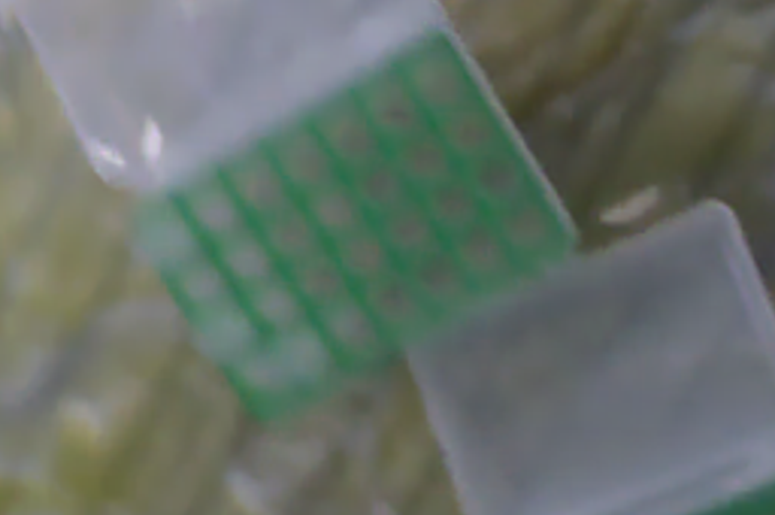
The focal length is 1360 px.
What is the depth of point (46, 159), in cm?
57.1
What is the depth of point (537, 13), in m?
0.561
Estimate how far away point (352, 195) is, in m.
0.440
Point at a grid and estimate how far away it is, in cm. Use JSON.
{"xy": [379, 216], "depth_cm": 44.1}
